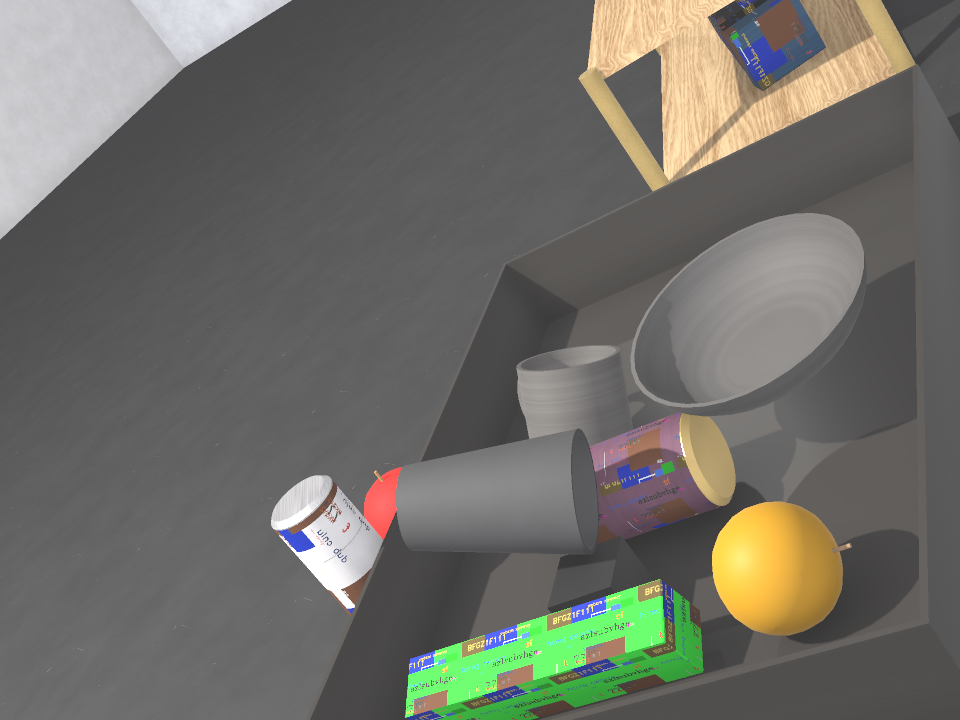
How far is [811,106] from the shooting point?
1303 mm

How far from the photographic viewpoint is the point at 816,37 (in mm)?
1393

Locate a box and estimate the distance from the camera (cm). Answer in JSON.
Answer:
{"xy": [773, 41], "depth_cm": 138.9}

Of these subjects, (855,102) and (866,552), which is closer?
(866,552)

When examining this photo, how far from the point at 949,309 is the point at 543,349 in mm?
462

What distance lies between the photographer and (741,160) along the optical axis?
1156 millimetres

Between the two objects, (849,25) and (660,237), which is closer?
(660,237)

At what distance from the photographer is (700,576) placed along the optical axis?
0.856 m

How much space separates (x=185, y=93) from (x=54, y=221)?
76.0 centimetres

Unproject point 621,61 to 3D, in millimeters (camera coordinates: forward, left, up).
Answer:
(1293, -131, 277)

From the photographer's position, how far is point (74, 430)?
202.4 centimetres

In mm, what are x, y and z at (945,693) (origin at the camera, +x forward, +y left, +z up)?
(629, -210, -151)

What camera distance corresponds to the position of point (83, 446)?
1.928m

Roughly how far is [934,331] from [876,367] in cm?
11.4

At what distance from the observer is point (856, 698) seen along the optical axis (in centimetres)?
64.5

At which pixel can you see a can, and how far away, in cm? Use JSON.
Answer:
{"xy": [661, 475], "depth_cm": 87.5}

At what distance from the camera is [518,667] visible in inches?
32.08

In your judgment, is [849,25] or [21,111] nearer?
[849,25]

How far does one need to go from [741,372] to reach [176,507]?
2.623 ft
